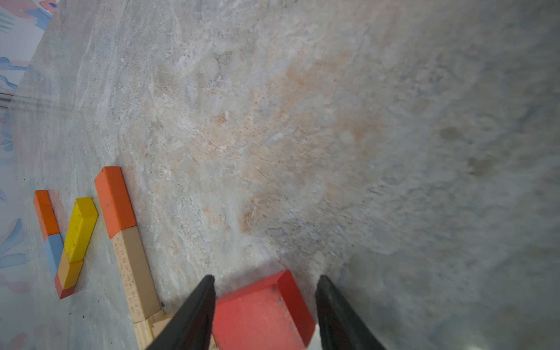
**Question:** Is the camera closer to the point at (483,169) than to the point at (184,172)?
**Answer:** yes

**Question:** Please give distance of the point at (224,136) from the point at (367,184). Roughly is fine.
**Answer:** 9 centimeters or so.

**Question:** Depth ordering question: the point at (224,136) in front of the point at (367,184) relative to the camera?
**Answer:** no

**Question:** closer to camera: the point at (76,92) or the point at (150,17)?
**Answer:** The point at (150,17) is in front.

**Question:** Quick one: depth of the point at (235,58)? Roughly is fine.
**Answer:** It's about 12 centimeters away.

